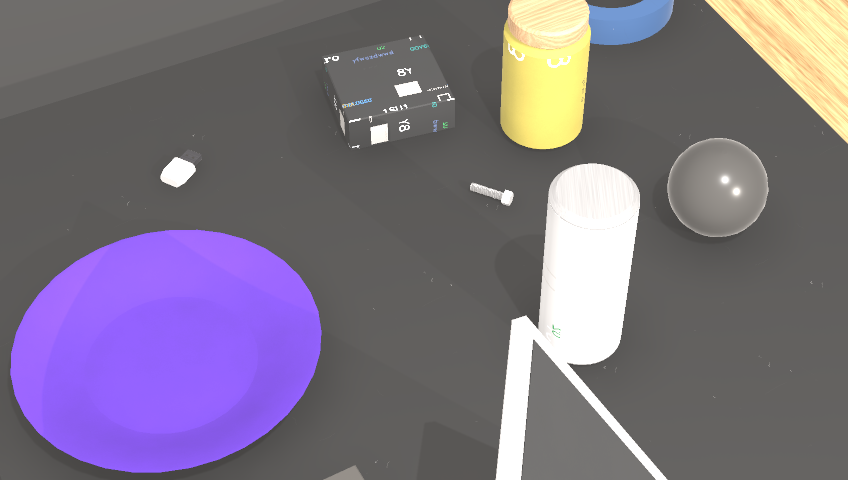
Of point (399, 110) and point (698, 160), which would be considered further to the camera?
point (399, 110)

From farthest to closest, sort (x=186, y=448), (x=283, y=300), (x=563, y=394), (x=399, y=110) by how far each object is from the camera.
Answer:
(x=399, y=110) > (x=283, y=300) > (x=186, y=448) > (x=563, y=394)

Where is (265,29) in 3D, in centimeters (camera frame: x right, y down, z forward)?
(-13.7, -18.2, 126.6)

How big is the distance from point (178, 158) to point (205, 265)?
11.2cm

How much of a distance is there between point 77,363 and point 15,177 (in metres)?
0.19

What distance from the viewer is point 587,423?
72.3 centimetres

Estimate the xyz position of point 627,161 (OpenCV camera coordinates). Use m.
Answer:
(0.146, -0.056, 1.053)

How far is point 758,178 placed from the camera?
3.160 ft

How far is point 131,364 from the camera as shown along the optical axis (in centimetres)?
92.8

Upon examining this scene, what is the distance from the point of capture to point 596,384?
91.8 centimetres

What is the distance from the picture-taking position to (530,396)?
679mm

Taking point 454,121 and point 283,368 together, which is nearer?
point 283,368

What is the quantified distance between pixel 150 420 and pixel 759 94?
1.691ft

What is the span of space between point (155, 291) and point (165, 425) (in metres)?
0.11

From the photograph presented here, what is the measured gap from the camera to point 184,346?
0.94 m

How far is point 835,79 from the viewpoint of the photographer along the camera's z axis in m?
2.52

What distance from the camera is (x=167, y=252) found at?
973 millimetres
